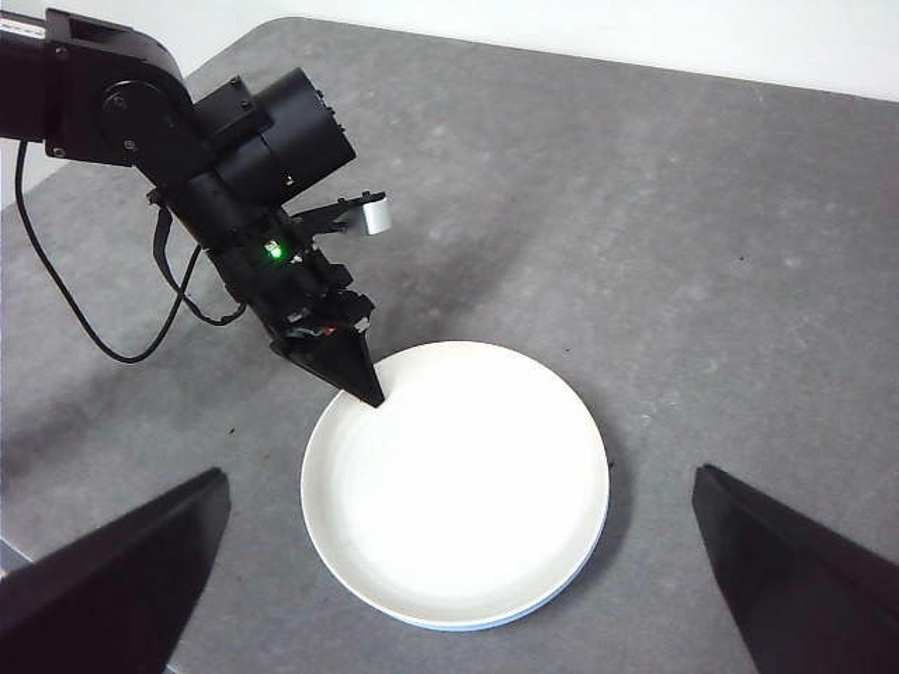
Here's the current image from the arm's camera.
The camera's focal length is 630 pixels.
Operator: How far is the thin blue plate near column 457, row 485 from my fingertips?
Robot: 0.339 metres.
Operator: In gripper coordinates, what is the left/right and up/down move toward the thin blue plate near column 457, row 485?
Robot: Left by 0.003 metres / down by 0.192 metres.
